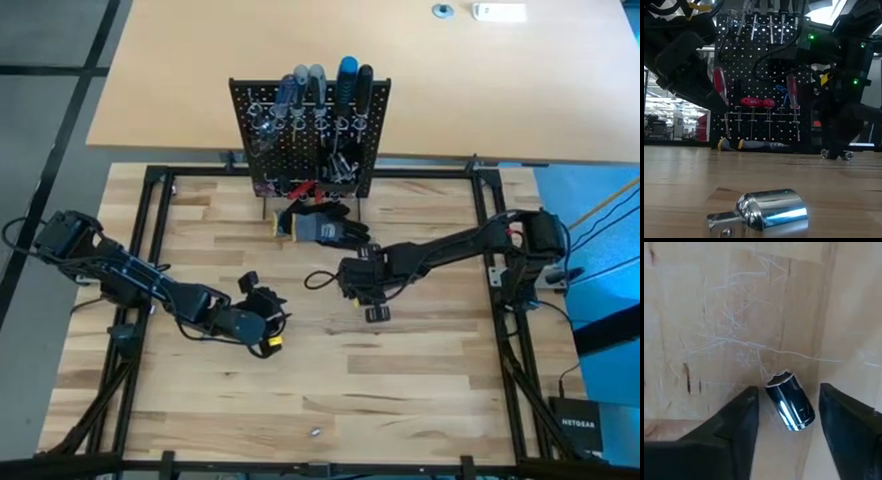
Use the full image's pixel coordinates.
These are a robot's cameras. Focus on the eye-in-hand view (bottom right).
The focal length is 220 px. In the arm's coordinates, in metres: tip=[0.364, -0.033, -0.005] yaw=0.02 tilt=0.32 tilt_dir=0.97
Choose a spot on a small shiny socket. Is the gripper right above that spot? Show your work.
Small shiny socket: at (790, 401)
Going straight down, the gripper lands at: (786, 397)
Offset right in the image ≈ -0.001 m
Offset up in the image ≈ 0.001 m
Image right, in the arm's axes = (cos(yaw), sin(yaw)) = (cos(0.02), sin(0.02)) = (1.000, 0.020)
Image up, in the arm's axes = (-sin(yaw), cos(yaw)) = (-0.020, 1.000)
Move = offset right × image right + offset up × image up = -0.001 × (1.000, 0.020) + 0.001 × (-0.020, 1.000) = (-0.001, 0.001) m
New position = tip + move = (0.364, -0.033) + (-0.001, 0.001) = (0.363, -0.032) m
Length of the move = √((-0.001)² + 0.001²) = 0.001 m
Lined up (within 0.02 m)? 0.001 < 0.02, so yes
